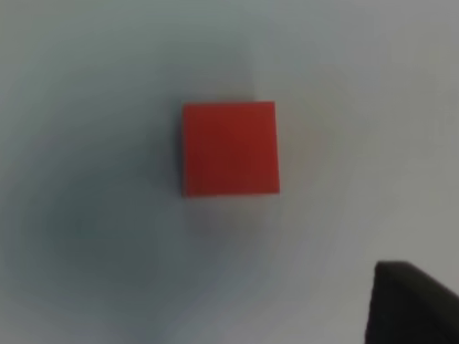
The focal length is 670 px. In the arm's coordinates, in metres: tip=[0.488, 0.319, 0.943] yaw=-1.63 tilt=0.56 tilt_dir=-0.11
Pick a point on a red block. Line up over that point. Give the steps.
Red block: pixel (230, 156)
Where the gripper would land: (146, 249)
Error right in the picture ~ 0.036 m
Error up in the picture ~ 0.040 m
Picture right, in the arm's axes = (cos(yaw), sin(yaw)) = (cos(-1.63), sin(-1.63)) = (-0.059, -0.998)
Picture up, in the arm's axes = (-sin(yaw), cos(yaw)) = (0.998, -0.059)
Move = error right * picture right + error up * picture up = 0.036 * (-0.059, -0.998) + 0.040 * (0.998, -0.059) = (0.038, -0.038) m
Goal = tip + move = (0.488, 0.319) + (0.038, -0.038) = (0.526, 0.281) m
Length of the move = sqrt(0.038**2 + (-0.038)**2) = 0.054 m
Lined up already (within 0.02 m)? 0.054 >= 0.02, so no
